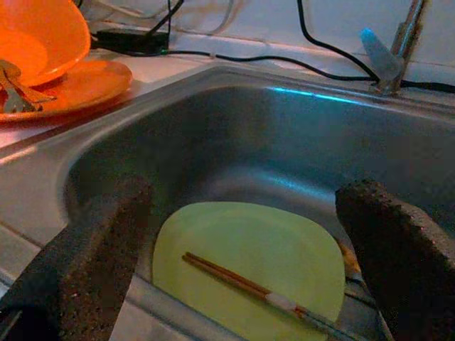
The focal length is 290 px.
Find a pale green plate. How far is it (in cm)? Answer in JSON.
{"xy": [249, 263], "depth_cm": 33.4}
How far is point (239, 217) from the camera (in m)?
0.400
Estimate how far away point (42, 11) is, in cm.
36.7
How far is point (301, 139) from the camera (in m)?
0.432
